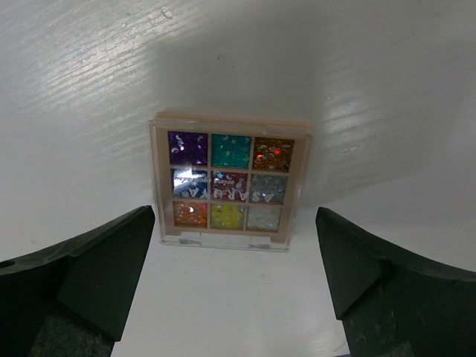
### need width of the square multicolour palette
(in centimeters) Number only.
7

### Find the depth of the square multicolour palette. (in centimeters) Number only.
14

